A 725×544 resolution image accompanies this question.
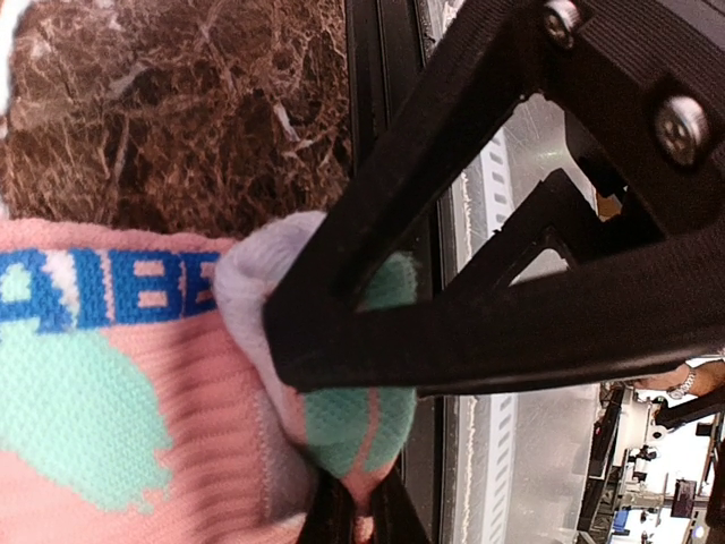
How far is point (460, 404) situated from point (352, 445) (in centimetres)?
9.8

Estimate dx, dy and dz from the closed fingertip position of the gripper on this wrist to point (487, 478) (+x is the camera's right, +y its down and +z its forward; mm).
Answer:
(68, 56, 86)

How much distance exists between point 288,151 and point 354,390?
6.3cm

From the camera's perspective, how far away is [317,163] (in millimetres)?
106

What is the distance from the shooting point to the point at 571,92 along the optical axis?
4.8 centimetres

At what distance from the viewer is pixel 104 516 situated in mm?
47

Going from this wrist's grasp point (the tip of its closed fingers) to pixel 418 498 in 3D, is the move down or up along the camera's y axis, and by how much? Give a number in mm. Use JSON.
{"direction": "down", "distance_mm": 37}

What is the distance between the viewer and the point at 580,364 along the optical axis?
4.4cm

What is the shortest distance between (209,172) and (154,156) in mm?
13

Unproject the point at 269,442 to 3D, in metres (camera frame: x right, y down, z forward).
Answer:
(-0.016, 0.033, 0.070)

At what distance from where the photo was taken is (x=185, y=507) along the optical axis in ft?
0.192

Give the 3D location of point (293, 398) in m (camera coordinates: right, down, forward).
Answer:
(-0.011, 0.023, 0.068)

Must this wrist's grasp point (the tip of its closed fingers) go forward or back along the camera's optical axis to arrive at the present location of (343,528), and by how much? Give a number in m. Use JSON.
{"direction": "back", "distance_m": 0.029}

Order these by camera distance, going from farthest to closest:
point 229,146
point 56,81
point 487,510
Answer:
point 487,510 → point 229,146 → point 56,81

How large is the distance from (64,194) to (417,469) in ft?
0.468

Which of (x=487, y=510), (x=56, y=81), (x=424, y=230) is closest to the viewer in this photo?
(x=56, y=81)

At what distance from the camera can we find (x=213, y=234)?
0.269ft

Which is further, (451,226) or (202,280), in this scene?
(451,226)

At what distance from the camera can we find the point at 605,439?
544mm

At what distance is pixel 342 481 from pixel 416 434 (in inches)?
2.60

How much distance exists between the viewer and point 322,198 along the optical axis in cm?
10.7

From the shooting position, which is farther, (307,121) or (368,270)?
(307,121)

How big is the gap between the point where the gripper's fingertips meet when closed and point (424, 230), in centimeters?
8.9

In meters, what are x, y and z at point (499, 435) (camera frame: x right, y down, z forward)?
(0.078, 0.086, 0.186)

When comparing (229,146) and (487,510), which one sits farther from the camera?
(487,510)

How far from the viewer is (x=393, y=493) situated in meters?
0.071

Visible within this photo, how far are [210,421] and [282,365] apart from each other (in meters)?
0.017
